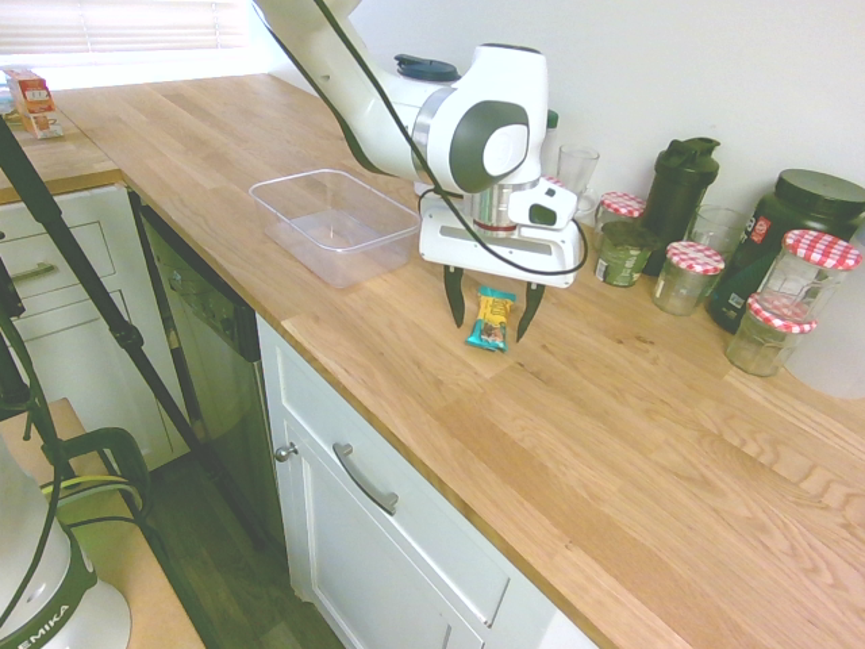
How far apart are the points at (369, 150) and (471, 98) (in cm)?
12.0
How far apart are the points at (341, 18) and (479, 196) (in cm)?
26.4
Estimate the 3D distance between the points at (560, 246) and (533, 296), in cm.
8.2
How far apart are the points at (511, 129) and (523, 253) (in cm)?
17.0
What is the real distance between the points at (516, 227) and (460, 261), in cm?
9.0
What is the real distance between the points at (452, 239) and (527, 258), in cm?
9.7
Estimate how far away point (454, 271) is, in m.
0.685
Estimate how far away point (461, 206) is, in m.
0.640
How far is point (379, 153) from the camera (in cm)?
52.9
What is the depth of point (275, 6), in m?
0.339
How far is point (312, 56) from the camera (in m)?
0.437
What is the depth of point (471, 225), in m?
0.634
